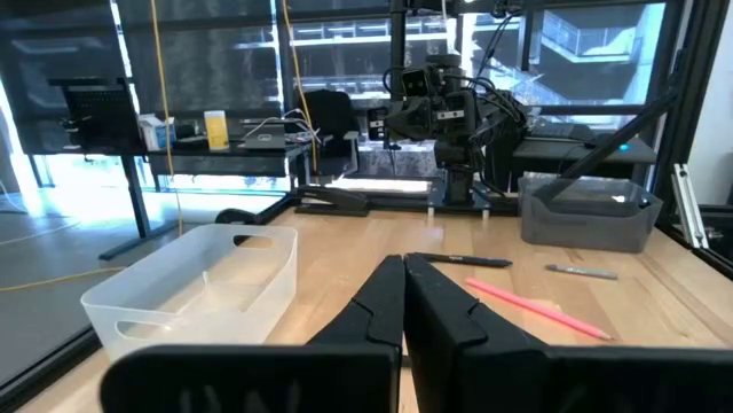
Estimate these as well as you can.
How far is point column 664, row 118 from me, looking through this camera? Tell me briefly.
I'd say 0.65 metres.
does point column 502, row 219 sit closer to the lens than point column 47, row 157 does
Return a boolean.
true
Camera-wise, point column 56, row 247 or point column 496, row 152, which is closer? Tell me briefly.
That's point column 496, row 152.
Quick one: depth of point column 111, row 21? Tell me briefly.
The camera is 2.97 metres from point column 111, row 21.
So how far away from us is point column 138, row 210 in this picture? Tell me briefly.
Roughly 2.82 metres from the viewpoint.
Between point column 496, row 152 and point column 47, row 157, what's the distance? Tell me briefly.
Around 4.10 metres, point to point.
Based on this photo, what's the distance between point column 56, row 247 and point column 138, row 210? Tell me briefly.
The distance is about 0.64 metres.
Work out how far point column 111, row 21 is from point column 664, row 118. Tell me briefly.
3.75 metres
